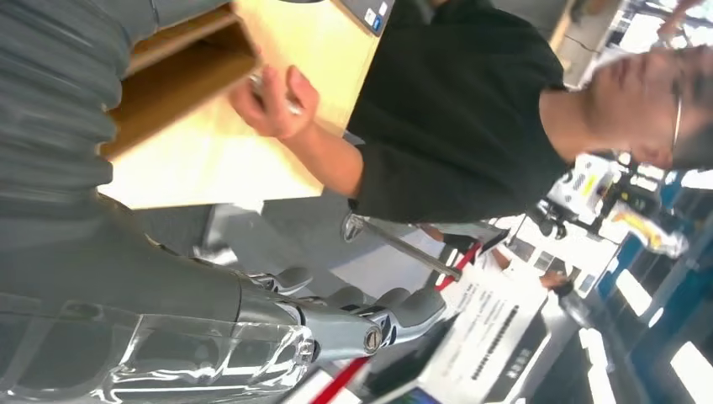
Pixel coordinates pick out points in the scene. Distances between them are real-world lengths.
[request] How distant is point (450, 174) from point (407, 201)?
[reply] roughly 9 cm
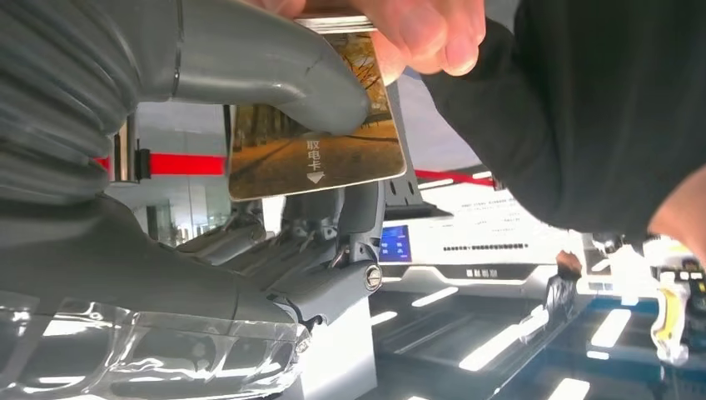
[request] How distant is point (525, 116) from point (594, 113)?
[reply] roughly 8 cm
